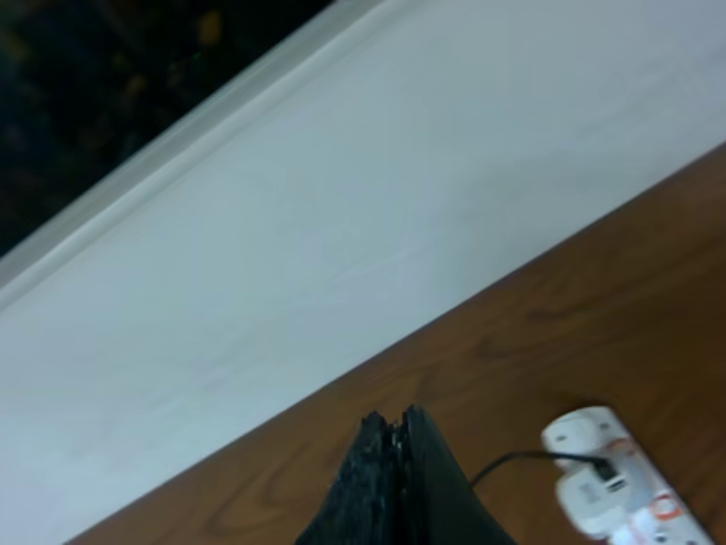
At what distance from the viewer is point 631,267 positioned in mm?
557

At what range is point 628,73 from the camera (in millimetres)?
502

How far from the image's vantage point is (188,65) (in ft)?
5.890

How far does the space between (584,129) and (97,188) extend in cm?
51.2

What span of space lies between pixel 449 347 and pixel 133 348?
0.374 meters

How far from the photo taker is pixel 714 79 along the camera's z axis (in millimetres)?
532

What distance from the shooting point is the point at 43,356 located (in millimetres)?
536

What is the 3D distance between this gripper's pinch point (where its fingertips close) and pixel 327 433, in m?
0.572

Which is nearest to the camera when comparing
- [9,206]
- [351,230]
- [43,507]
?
[351,230]

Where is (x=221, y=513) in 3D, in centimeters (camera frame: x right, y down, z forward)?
(-18.5, 31.7, 64.8)

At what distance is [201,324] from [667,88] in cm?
58.2

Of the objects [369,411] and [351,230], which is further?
[369,411]

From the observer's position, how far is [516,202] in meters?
0.572

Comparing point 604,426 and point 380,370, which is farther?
point 380,370

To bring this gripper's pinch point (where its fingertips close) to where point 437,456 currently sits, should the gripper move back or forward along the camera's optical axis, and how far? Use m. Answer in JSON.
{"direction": "back", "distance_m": 0.022}

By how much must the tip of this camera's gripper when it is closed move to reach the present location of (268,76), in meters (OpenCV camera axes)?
(-0.086, -0.208, 0.339)

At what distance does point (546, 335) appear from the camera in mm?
562

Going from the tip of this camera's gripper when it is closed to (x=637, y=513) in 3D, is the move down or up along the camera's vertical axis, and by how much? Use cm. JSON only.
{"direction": "down", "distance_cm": 16.1}

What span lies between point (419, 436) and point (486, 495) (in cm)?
47.0

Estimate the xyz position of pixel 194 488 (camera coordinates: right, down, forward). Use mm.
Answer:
(-239, 306, 701)

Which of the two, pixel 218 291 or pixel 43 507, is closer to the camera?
pixel 218 291

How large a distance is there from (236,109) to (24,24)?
1721 millimetres

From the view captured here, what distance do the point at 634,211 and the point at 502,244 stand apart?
0.557 feet

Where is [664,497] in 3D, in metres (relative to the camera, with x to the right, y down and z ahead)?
(0.249, 0.185, 0.394)

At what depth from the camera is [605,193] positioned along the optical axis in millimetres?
597

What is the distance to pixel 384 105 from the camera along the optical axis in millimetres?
461

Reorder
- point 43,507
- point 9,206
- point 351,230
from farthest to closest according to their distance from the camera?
point 9,206 > point 43,507 > point 351,230
